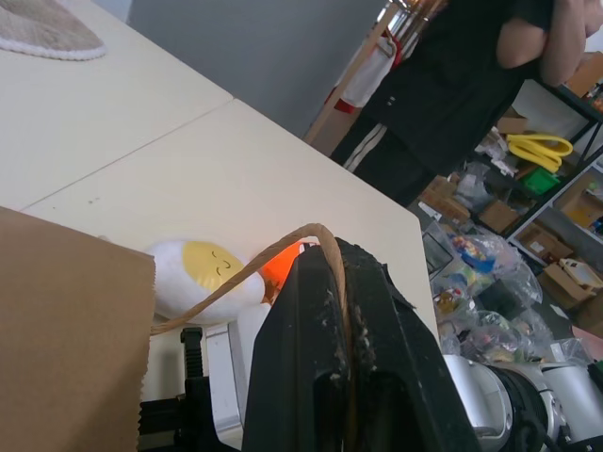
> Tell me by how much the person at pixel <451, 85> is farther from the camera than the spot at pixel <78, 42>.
approximately 16.9 in
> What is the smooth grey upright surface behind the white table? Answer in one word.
Wall
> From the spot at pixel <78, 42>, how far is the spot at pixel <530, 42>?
approximately 35.3 in
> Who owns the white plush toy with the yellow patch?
Can't tell from the photo.
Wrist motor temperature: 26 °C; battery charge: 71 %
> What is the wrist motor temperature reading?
The wrist motor temperature is 26 °C.
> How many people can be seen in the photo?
There is one person in view.
